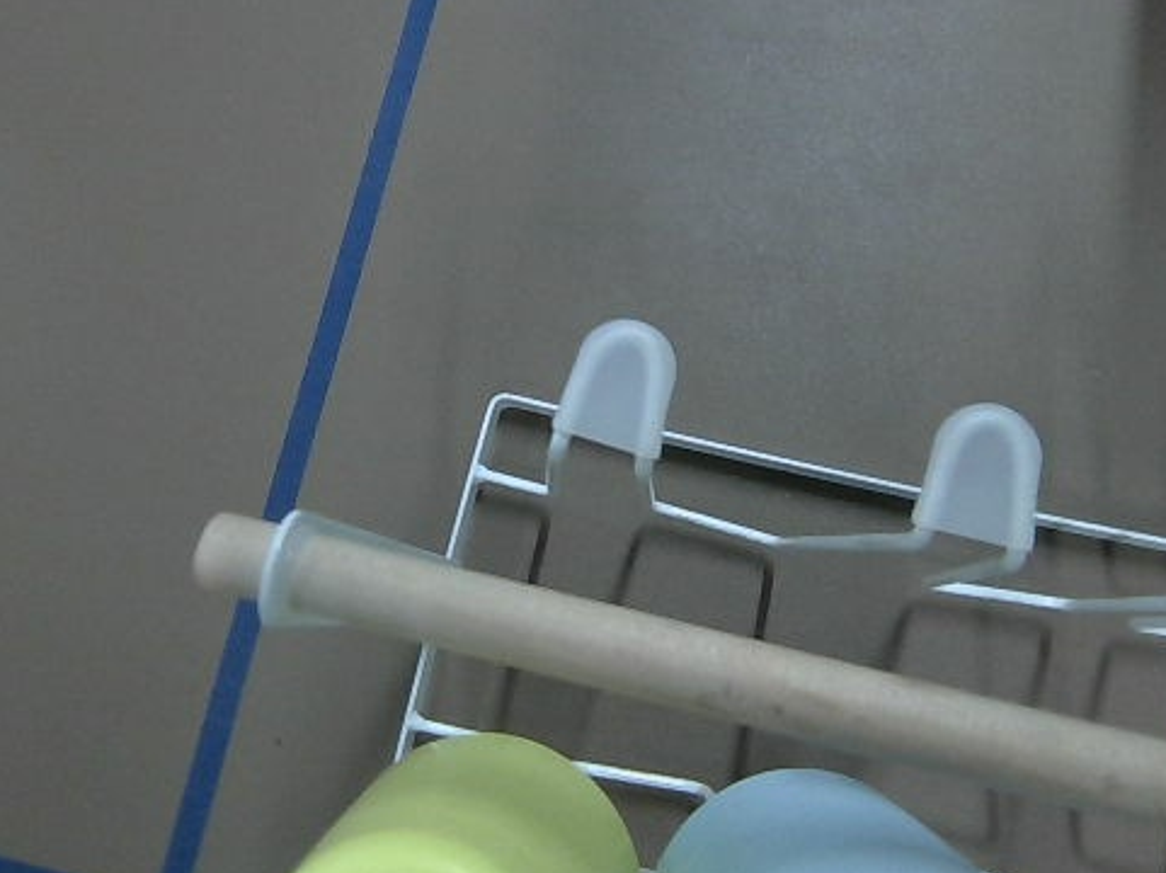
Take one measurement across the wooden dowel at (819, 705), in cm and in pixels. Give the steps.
True size ≈ 1.3 cm
Endpoints: (811, 740), (831, 660)
Size in pixels = √((831 - 811)² + (740 - 660)²) = 82 px
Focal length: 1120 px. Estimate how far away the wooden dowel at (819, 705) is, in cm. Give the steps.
Depth = focal length × true size / size in pixels = 1120 × 1.3 / 82 = 17.8 cm
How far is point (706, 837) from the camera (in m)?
0.249
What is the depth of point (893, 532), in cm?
35.3
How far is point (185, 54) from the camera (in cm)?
41.9
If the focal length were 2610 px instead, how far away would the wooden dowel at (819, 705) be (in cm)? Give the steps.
Depth = focal length × true size / size in pixels = 2610 × 1.3 / 82 = 41.4 cm
